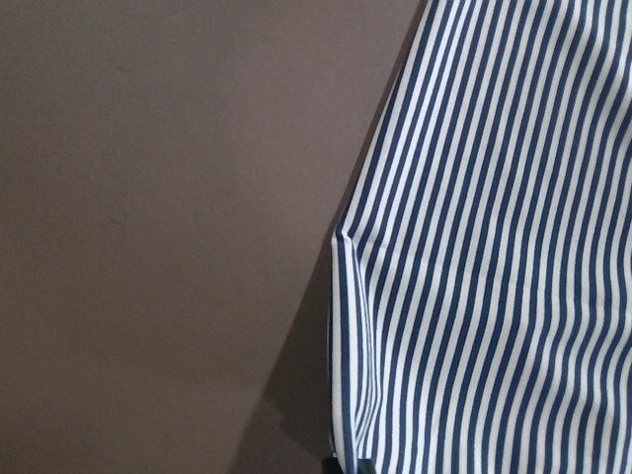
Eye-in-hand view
[request] What is the distance between the camera and the surface at column 144, row 300? Use centimetres.
[reply] 19.5
[request] The surface at column 394, row 39 is how far from the camera? Use centimetres.
[reply] 20.8
[request] 40 cm — is the surface at column 379, row 204 closer than that to the camera? Return a boolean.
[reply] True
[request] Distance from camera to the surface at column 517, row 344: does it exceed 30 cm? Return a boolean.
[reply] False
[request] Estimate how far from the lens the surface at column 615, row 350 is. Use centimetres.
[reply] 20.0
[request] is the camera less than 46 cm away from the surface at column 325, row 312
Return a boolean.
[reply] True
[request] How long would a straight line from the surface at column 615, row 350 to the surface at column 517, row 344 be? Use centimetres.
[reply] 4.4
